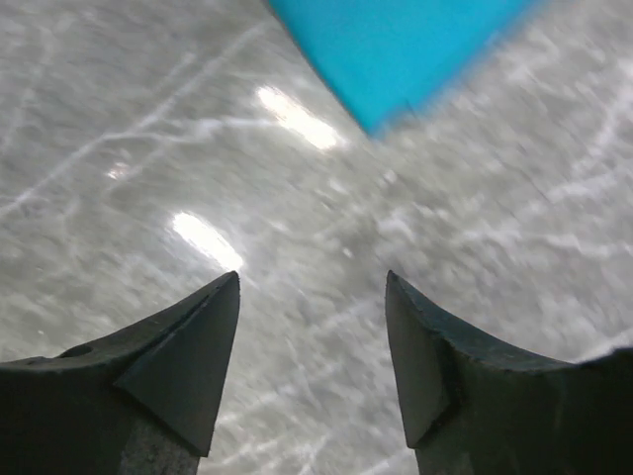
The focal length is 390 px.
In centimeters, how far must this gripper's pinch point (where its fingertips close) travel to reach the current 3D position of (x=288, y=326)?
11.9

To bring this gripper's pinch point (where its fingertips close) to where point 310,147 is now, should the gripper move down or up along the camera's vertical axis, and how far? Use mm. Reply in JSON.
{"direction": "up", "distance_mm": 74}

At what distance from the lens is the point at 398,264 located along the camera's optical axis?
0.253m

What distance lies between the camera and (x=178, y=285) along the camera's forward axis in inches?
10.18

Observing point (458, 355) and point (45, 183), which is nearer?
point (458, 355)

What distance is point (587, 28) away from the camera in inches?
9.29

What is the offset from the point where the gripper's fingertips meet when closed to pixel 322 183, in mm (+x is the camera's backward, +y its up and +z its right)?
(-100, 52, 4)

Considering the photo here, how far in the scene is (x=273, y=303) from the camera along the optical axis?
258mm

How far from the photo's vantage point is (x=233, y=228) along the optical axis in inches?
10.00

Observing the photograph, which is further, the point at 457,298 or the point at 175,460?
the point at 457,298

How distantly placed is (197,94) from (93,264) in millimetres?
133

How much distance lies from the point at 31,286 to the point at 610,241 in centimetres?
38.6

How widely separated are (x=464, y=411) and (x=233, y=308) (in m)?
0.095

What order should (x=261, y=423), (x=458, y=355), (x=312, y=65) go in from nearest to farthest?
(x=458, y=355) < (x=312, y=65) < (x=261, y=423)

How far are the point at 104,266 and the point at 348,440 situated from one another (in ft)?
0.669

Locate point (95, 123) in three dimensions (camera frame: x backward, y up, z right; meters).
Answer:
(-0.250, 0.073, -0.149)

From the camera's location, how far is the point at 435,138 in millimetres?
245

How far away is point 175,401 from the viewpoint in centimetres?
8.8

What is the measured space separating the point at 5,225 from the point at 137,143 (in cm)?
10.8

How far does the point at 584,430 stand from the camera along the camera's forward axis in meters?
0.040

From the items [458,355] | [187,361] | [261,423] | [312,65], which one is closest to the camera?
[458,355]

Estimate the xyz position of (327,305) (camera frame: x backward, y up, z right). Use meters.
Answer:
(-0.257, -0.046, 0.002)

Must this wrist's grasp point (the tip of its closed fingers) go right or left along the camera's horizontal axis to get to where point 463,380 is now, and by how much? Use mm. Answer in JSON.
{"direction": "right", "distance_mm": 29}

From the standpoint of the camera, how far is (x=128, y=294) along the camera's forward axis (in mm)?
260

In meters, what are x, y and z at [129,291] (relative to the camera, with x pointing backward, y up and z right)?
(-0.260, -0.038, -0.132)

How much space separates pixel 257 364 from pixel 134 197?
0.453 feet

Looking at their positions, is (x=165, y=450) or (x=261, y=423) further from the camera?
(x=261, y=423)
